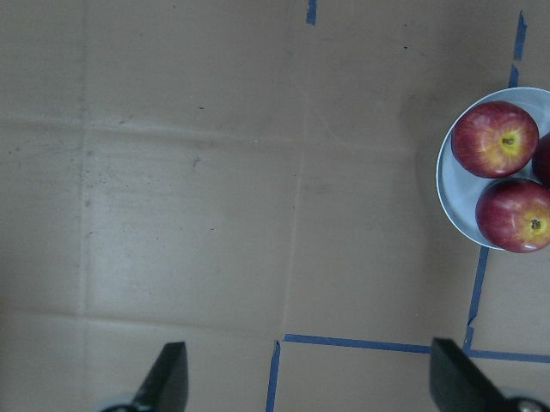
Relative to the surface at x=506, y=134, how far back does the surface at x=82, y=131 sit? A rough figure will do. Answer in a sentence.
The surface at x=82, y=131 sits deeper in the scene than the surface at x=506, y=134, by 7 cm.
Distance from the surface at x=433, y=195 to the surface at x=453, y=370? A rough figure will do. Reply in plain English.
Straight-line distance, the surface at x=453, y=370 to the surface at x=433, y=195: 38 cm.
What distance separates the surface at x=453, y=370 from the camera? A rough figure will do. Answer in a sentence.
The distance between the lens and the surface at x=453, y=370 is 13 cm.
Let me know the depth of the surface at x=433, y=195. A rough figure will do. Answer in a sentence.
The surface at x=433, y=195 appears at a camera distance of 47 cm.
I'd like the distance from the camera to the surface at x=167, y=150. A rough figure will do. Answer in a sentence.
The z-distance from the camera to the surface at x=167, y=150 is 46 cm.
